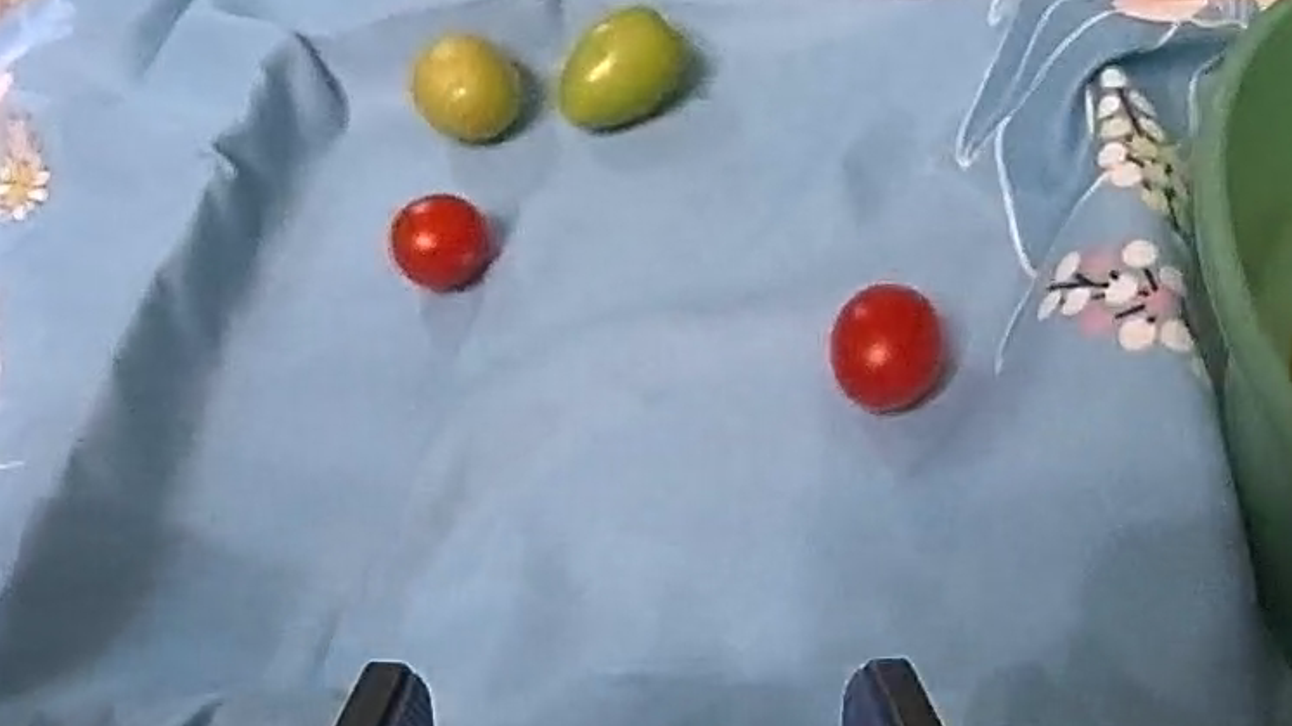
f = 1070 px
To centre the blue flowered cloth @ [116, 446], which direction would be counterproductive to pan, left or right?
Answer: Right.
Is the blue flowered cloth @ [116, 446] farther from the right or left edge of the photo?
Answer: Right.
